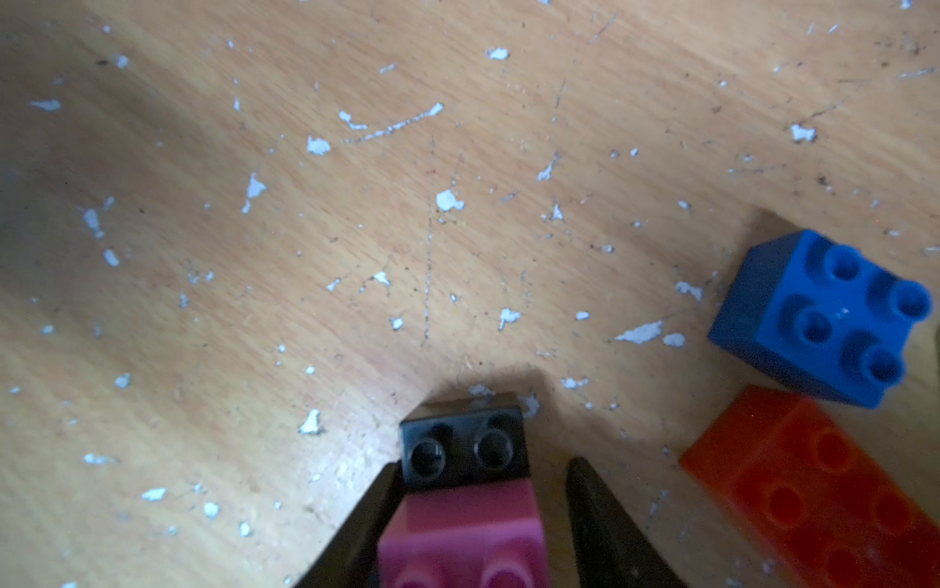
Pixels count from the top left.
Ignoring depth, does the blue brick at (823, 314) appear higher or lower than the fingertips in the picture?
The blue brick at (823, 314) is higher in the picture.
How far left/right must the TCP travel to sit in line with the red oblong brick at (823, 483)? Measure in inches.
Looks like 3.2 in right.
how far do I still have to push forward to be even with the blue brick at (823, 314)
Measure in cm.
0.5 cm or so.
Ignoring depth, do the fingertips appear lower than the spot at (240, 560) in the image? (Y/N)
N.
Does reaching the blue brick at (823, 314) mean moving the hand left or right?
Hmm, right.
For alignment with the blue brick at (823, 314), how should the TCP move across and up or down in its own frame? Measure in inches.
Go 3.2 in right and 1.9 in up.
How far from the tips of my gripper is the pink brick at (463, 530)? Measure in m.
0.034 m.
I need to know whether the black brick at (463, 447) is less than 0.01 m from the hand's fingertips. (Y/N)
N
